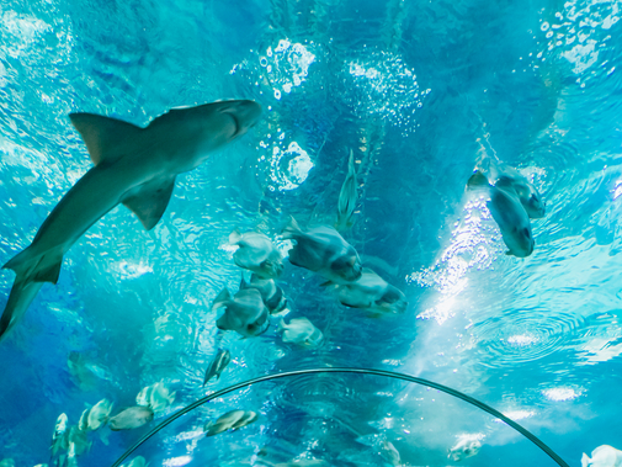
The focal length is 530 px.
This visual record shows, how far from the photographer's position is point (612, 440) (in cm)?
1397

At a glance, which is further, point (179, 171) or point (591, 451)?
point (591, 451)

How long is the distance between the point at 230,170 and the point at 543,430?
11.0 meters

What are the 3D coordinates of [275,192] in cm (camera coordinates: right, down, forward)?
(-44, -44, 619)

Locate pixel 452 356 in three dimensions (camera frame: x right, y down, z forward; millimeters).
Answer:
(2528, 2283, 9775)

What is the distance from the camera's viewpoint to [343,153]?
5.97 m

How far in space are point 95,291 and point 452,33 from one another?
212 inches

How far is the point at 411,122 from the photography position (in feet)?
19.1

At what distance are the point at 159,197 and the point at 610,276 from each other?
26.1 ft

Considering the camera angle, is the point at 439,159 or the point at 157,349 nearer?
the point at 439,159

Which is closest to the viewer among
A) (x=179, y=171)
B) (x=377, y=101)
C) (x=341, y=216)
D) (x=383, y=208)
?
(x=179, y=171)

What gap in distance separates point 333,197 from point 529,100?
7.27 feet

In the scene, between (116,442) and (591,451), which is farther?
(591,451)

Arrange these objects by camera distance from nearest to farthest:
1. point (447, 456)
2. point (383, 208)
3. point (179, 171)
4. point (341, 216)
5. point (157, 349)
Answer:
1. point (179, 171)
2. point (341, 216)
3. point (383, 208)
4. point (157, 349)
5. point (447, 456)

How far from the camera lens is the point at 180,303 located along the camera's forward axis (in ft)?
25.1

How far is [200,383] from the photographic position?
910 centimetres

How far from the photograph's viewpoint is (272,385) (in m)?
9.71

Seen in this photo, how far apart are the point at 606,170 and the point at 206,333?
5.82 metres

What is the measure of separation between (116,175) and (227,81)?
278 cm

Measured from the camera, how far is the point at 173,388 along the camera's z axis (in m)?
8.92

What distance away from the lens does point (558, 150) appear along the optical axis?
627cm

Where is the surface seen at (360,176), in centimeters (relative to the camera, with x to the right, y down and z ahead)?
(53, -61, 626)

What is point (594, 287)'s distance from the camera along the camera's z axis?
8903 mm
